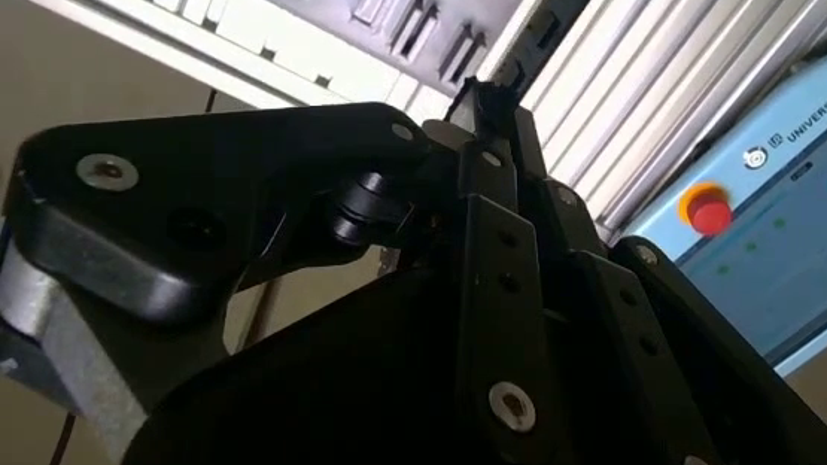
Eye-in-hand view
What would you say the width of the red button is in m? Tell me briefly.
The red button: about 0.028 meters.
Can you tell how far the red button is from the camera in m? Tell me briefly.
0.406 meters, roughly.
